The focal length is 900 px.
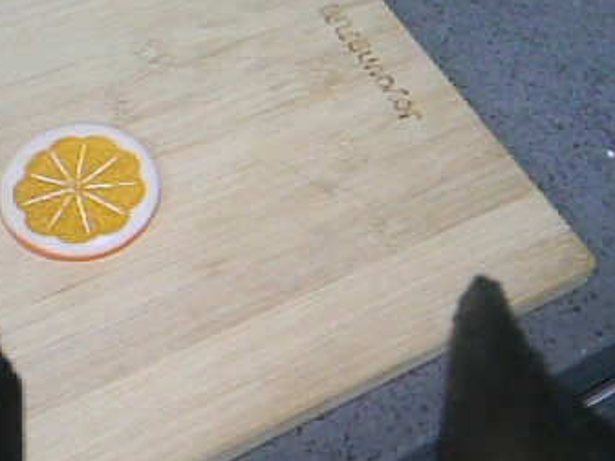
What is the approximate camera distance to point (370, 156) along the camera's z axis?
0.347m

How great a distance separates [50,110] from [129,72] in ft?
0.118

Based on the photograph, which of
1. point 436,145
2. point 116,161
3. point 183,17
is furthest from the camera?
point 183,17

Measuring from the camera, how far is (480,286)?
0.124 meters

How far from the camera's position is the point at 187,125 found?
1.132ft

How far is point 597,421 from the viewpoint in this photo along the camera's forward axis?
9.2 centimetres

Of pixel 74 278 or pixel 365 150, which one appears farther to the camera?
pixel 365 150

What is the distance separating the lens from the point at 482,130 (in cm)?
35.8

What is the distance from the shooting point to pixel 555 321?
32.9 centimetres

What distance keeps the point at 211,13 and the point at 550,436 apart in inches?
12.38

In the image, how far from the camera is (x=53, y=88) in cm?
34.6

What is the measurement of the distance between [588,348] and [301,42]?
0.539 ft

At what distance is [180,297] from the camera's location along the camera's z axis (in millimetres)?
306

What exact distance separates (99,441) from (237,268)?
75 mm

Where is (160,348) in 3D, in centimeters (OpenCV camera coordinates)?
(-4.9, 3.9, 29.5)

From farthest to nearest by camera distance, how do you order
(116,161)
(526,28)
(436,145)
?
1. (526,28)
2. (436,145)
3. (116,161)

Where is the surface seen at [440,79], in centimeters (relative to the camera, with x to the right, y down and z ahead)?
(5.4, -6.2, 37.1)

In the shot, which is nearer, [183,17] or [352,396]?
[352,396]

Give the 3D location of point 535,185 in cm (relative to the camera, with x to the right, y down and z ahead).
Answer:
(8.8, -1.8, 35.6)

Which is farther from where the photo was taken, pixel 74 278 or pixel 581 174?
pixel 581 174

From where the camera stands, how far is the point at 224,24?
37.6cm

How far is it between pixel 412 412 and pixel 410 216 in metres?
0.071

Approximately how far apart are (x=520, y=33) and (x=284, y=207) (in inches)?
6.00
